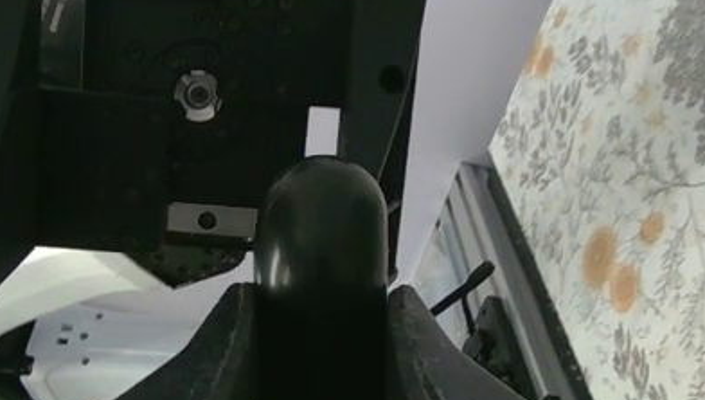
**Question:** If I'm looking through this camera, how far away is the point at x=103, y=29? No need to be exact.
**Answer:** approx. 244 mm

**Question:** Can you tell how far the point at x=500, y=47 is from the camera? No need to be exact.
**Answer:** approx. 743 mm

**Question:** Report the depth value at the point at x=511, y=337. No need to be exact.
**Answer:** approx. 580 mm

